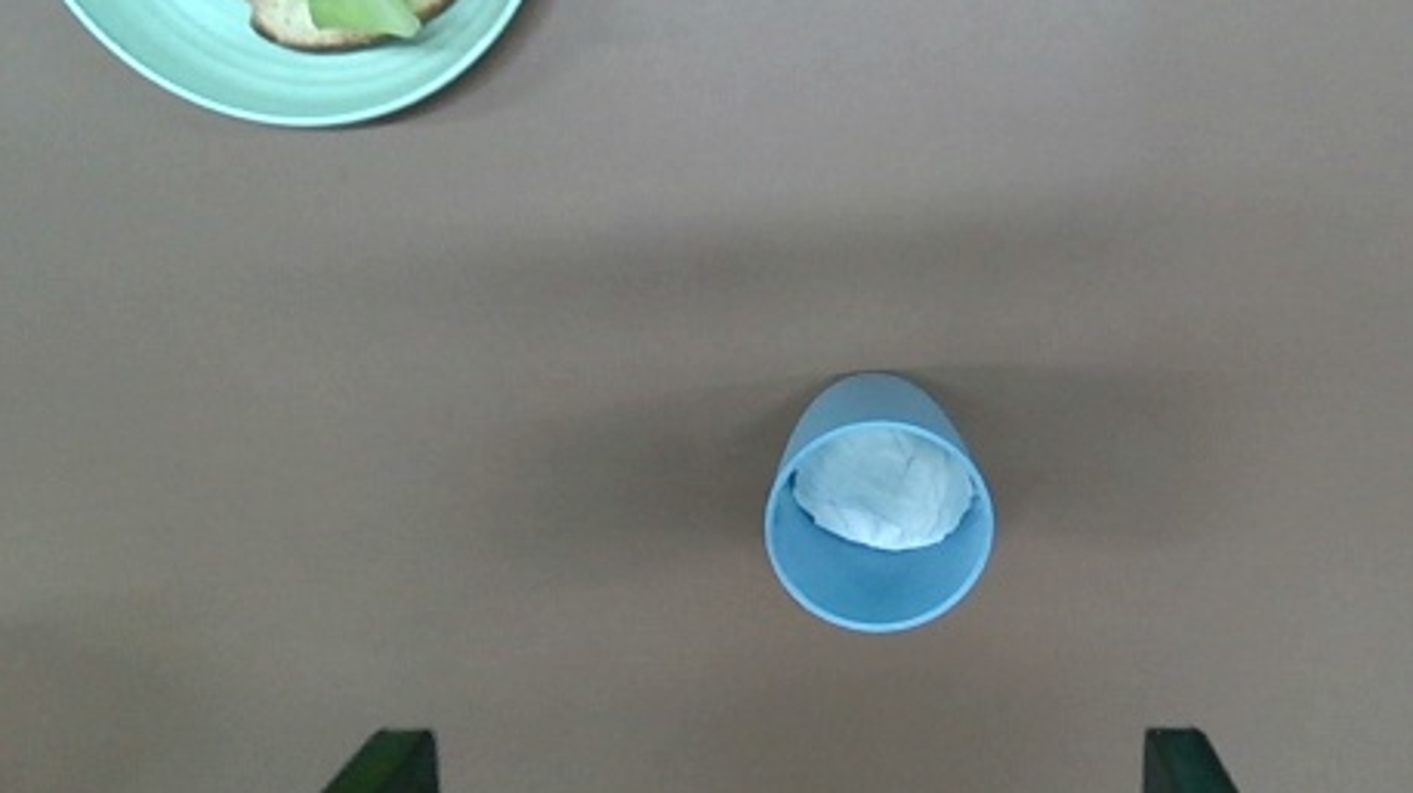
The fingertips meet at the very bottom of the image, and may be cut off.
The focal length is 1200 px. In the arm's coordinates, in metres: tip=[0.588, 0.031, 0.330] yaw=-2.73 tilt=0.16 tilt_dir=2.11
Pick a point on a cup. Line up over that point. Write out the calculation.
Cup: pixel (856, 584)
Spot straight below the gripper: (827, 249)
Error right in the picture ≈ 0.009 m
Error up in the picture ≈ -0.113 m
Picture right, in the arm's axes = (cos(yaw), sin(yaw)) = (cos(-2.73), sin(-2.73)) = (-0.916, -0.400)
Picture up, in the arm's axes = (-sin(yaw), cos(yaw)) = (0.400, -0.916)
Move = error right * picture right + error up * picture up = 0.009 * (-0.916, -0.400) + (-0.113) * (0.400, -0.916) = (-0.053, 0.100) m
Goal = tip + move = (0.588, 0.031) + (-0.053, 0.100) = (0.535, 0.131) m
Distance to move = sqrt((-0.053)^2 + 0.100^2) = 0.113 m
Lined up to begin with (within 0.02 m)? 0.113 >= 0.02, so no
